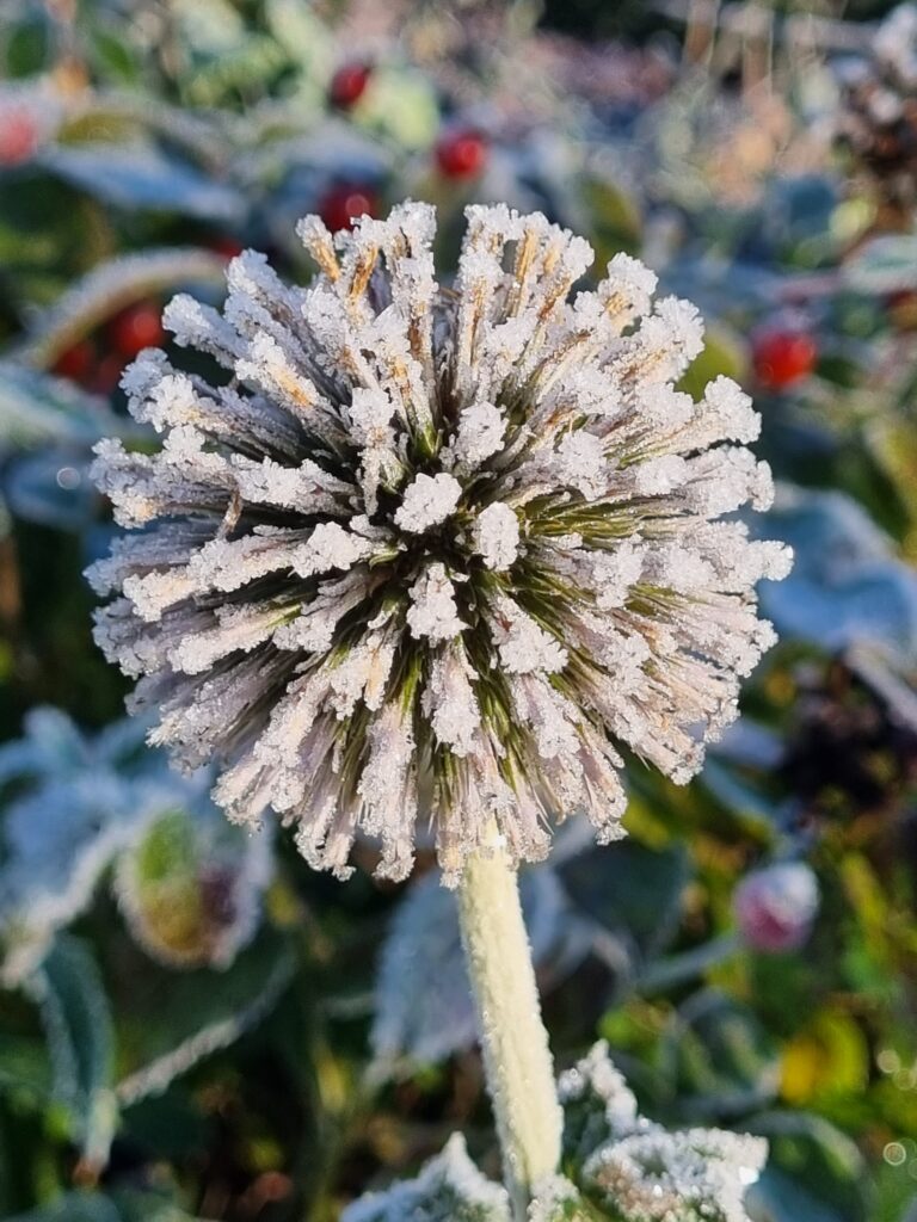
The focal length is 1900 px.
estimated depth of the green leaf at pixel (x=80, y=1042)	8.0 inches
